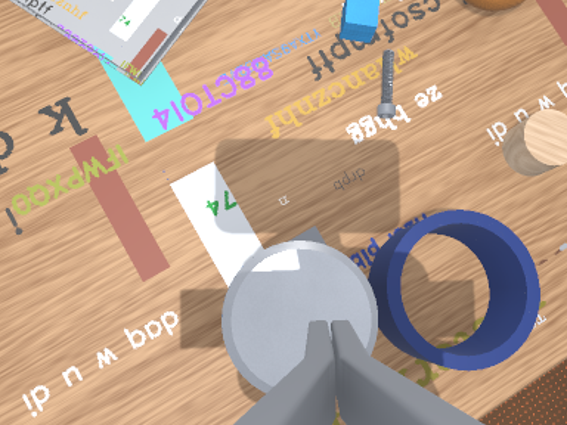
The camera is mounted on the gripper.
Measured from the camera, the block at (359, 18) is fourteen inches away.
The distance from pixel (300, 188) to pixel (92, 77) is six inches.
Weighing the cylinder at (541, 142) against the can at (287, 306) for camera distance, the nearer is the can.
